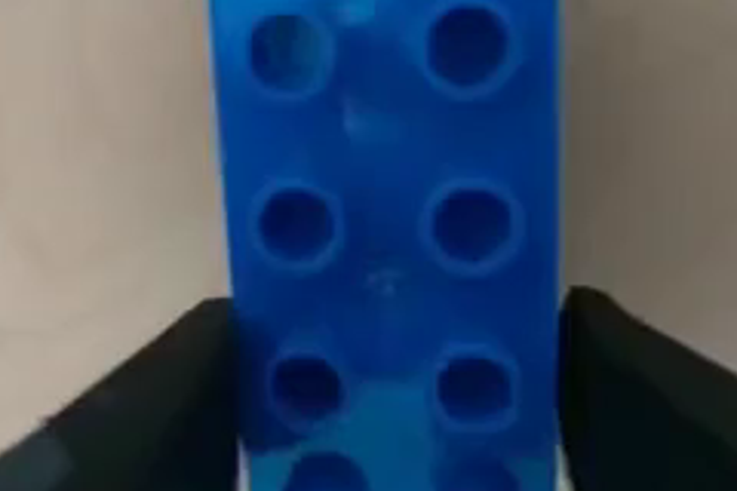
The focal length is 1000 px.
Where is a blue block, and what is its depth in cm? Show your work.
Position in the image: (385, 53)
Edge pixels: (231, 277), (557, 262)
Apparent size = sqrt((557 - 231)^2 + (277 - 262)^2) = 326 px
True size ≈ 3.2 cm
Distance from the camera = focal length * true size / apparent size = 1000 * 3.2 / 326 = 9.8 cm
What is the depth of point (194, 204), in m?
0.122
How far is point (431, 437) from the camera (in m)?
0.100
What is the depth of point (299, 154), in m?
0.095
